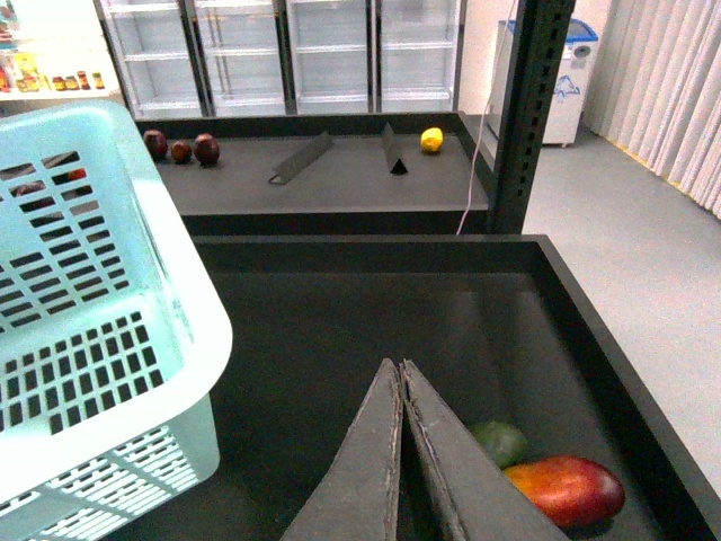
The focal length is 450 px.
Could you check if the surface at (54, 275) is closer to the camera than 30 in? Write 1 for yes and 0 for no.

1

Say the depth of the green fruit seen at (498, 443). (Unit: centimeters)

Around 48.8 cm.

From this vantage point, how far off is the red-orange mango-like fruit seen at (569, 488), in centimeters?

Around 44.0 cm.

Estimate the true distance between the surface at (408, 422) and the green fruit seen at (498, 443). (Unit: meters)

Around 0.456 m.

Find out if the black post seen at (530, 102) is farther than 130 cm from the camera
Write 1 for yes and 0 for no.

0

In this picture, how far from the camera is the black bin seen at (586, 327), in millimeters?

Around 613 mm.

